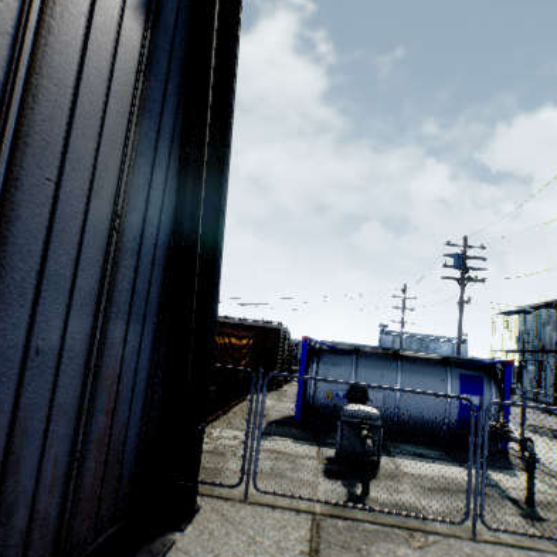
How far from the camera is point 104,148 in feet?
10.7

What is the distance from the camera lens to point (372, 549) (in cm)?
520

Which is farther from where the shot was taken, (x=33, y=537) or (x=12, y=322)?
(x=33, y=537)

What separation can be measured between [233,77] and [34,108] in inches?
126

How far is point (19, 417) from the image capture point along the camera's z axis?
2.63 metres

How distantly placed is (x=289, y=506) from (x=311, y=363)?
8.07 meters

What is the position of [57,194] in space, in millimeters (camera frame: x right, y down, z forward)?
(-1363, -514, 2783)

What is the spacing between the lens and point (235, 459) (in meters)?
10.2

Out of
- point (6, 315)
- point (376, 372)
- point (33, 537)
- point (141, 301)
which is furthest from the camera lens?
point (376, 372)

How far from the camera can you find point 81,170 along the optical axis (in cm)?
302

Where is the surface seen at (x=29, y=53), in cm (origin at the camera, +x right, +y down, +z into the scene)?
(-133, -120, 241)

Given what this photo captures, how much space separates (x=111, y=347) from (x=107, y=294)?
1.56 feet

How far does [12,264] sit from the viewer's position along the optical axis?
8.02 feet

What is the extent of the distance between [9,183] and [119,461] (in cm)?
276

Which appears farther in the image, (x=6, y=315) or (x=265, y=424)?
(x=265, y=424)

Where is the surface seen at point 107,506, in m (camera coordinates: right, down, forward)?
(-1.49, 1.98, 3.92)

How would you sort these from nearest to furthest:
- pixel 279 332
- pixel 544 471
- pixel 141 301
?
pixel 141 301 → pixel 544 471 → pixel 279 332

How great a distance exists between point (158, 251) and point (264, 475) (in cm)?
647

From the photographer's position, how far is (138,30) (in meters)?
3.61

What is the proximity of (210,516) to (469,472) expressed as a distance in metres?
4.42

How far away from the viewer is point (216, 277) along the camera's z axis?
5463mm

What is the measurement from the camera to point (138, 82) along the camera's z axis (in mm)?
3698

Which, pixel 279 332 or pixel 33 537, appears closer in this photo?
pixel 33 537
